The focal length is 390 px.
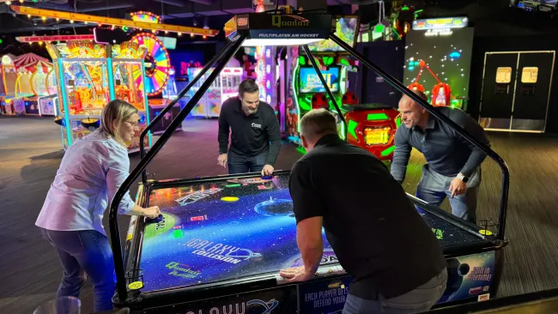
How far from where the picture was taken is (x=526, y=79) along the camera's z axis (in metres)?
9.84

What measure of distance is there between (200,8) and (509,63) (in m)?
8.36

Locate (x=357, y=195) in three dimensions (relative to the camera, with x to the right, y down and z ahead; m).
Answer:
(0.26, 0.13, 1.30)

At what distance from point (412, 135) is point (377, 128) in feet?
10.7

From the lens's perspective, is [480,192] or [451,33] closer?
[480,192]

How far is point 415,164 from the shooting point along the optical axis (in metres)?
6.93

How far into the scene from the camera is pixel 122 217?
427 cm

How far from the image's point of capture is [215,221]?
235 cm

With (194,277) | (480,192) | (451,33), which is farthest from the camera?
(451,33)

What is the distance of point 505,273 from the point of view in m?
3.06

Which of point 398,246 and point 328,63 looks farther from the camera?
point 328,63

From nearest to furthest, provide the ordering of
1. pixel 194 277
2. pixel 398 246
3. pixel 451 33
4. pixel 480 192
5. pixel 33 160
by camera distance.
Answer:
pixel 398 246, pixel 194 277, pixel 480 192, pixel 33 160, pixel 451 33

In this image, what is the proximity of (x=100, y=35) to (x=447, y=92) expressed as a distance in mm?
7884

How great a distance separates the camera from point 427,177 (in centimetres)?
304

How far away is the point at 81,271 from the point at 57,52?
6.55 metres

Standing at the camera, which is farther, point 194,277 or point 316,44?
point 316,44

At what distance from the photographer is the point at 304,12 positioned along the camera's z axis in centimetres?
208

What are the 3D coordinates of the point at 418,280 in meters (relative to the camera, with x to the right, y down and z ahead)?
(0.47, 0.41, 1.32)

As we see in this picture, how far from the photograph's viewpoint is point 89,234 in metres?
2.03

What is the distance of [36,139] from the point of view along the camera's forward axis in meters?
9.68

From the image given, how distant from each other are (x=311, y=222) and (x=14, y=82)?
18367 millimetres

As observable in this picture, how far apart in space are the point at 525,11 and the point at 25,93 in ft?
56.3

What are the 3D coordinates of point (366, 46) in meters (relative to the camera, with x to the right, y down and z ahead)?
(2.45, -3.10, 11.08)
